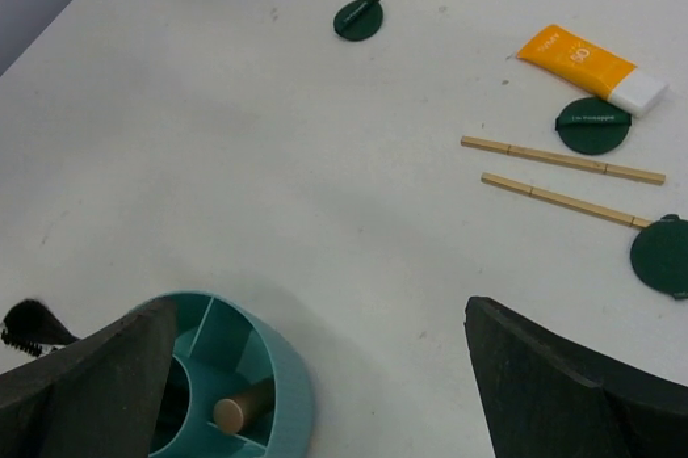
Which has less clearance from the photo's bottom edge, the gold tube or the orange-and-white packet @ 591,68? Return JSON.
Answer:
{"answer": "the gold tube"}
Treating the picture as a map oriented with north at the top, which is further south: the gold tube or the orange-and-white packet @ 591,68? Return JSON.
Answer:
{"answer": "the gold tube"}
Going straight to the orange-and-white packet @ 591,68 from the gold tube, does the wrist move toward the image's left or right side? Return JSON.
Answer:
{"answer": "right"}
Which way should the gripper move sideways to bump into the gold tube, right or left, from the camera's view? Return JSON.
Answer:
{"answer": "left"}
